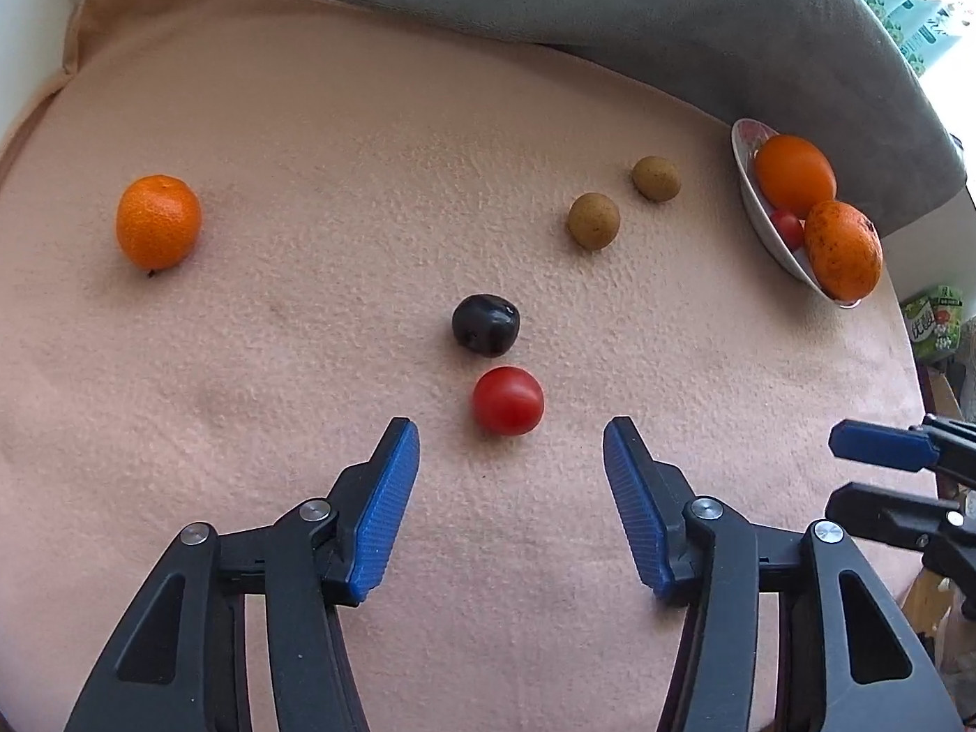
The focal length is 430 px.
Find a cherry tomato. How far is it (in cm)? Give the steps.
Pixel: (508, 401)
Edge pixels: (472, 401), (543, 401)
Span in the image = 543 − 472 = 71 px
Real span ≈ 2.4 cm
Distance from the camera = focal length × real span ÷ span in the image = 430 × 2.4 ÷ 71 = 14.5 cm
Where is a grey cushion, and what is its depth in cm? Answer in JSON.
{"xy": [748, 26], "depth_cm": 20.1}
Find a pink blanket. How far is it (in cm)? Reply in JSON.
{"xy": [376, 168], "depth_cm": 17.7}
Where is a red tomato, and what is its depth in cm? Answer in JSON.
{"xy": [791, 231], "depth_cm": 25.6}
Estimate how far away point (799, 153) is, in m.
0.258
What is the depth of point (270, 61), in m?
0.176
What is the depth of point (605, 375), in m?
0.180
